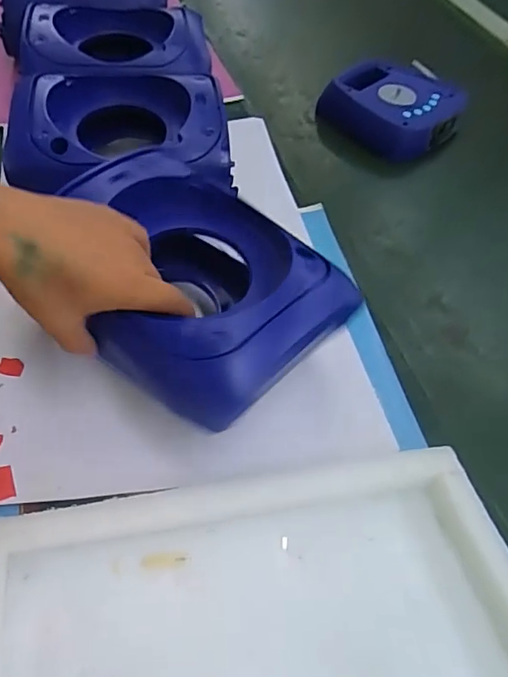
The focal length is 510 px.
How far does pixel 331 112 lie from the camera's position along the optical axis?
2.506 feet

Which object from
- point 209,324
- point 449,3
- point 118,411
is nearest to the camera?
point 209,324

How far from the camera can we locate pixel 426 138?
73.3 centimetres

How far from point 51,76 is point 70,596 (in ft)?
1.660

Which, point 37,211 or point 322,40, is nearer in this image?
point 37,211

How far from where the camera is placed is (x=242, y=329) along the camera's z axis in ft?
1.100

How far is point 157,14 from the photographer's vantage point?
683 millimetres

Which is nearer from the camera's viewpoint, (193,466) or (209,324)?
(209,324)

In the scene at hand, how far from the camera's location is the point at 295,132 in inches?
29.41

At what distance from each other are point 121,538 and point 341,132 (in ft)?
2.047

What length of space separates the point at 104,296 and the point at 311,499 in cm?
21.0

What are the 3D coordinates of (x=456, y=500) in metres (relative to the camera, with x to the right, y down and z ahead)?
(0.143, 0.118, 0.376)

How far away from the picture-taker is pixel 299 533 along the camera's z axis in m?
0.364

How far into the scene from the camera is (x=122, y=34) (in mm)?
681

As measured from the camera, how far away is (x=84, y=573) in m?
0.318

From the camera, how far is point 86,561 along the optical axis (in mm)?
322

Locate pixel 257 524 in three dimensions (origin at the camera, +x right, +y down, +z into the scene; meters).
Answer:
(0.002, 0.136, 0.363)

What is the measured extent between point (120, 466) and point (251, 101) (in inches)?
23.38

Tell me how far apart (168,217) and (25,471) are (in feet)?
0.771

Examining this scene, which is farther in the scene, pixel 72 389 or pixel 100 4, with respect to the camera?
pixel 100 4

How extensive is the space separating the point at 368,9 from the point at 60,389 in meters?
1.318

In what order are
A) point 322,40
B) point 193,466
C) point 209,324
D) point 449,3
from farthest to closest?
point 322,40 → point 449,3 → point 193,466 → point 209,324

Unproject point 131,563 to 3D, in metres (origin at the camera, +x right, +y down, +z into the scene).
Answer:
(-0.084, 0.155, 0.331)
